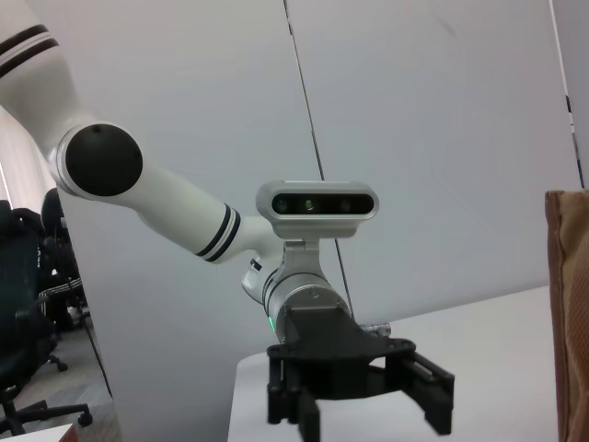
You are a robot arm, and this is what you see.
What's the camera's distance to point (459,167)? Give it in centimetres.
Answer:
87.6 cm.
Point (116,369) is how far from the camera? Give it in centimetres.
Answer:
86.5 cm.
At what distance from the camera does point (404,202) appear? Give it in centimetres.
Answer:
87.4 cm.
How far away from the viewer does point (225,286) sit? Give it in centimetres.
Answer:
86.6 cm.
